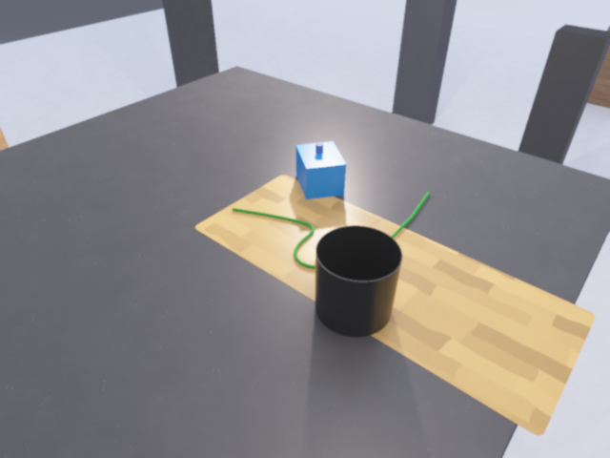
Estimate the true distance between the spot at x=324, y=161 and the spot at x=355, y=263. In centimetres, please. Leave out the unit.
21.9

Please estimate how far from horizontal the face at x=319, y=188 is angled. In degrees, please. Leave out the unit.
90

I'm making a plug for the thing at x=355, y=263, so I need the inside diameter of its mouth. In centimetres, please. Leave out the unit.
9.6

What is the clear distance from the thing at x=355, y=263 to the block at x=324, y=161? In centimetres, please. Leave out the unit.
19.8

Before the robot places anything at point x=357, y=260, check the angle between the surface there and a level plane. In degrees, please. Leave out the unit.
89

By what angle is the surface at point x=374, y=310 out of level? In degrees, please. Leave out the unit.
89

